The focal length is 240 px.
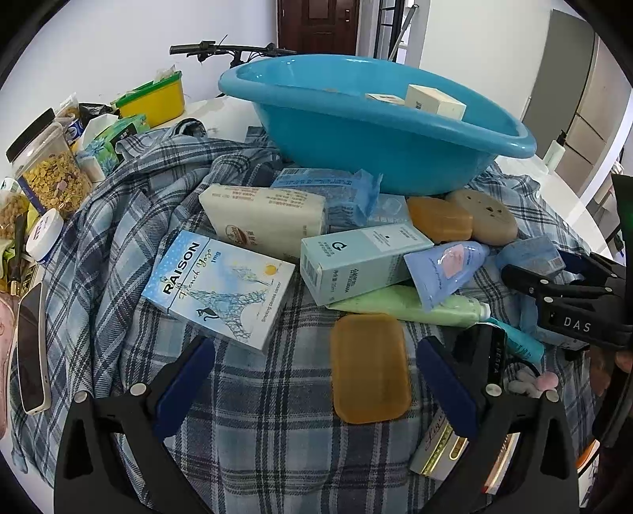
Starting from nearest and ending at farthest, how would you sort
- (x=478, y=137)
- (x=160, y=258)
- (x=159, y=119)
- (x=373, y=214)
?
(x=478, y=137) → (x=160, y=258) → (x=373, y=214) → (x=159, y=119)

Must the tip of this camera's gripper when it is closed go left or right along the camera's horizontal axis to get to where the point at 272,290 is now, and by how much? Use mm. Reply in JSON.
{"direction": "left", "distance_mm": 24}

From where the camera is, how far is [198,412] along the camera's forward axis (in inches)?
4.35

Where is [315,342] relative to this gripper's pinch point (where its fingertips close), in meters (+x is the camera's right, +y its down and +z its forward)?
(0.000, 0.010, 0.009)

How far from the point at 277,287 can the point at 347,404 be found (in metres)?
0.07

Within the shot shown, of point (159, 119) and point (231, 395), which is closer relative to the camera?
point (231, 395)

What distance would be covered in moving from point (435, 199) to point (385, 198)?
4.8 cm

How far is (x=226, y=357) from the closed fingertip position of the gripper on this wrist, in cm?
5.6

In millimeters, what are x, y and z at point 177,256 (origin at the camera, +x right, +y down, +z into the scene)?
(-91, -7, 142)

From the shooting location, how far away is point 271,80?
249mm

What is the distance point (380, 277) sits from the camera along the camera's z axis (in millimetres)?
135

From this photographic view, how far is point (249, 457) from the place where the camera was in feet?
0.33

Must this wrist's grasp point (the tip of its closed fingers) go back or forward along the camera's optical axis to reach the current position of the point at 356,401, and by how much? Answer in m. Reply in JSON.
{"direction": "back", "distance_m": 0.022}

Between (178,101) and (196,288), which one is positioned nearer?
(196,288)

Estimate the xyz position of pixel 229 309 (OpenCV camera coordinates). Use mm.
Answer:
(-48, 24, 128)

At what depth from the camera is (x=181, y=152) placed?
7.49 inches

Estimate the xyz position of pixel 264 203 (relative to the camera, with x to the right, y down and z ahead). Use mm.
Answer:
(-28, -35, 127)

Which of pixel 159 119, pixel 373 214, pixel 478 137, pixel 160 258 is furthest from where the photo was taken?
pixel 159 119

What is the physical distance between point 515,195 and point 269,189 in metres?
0.29

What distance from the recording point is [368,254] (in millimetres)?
125

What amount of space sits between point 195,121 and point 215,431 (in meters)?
0.33

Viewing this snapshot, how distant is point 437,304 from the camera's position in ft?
0.42

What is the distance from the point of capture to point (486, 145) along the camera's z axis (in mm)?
104

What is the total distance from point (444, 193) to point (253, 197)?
7.00 inches

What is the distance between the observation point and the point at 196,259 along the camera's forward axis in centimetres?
14.2

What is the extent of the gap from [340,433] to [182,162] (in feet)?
0.83

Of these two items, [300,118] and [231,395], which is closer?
[231,395]
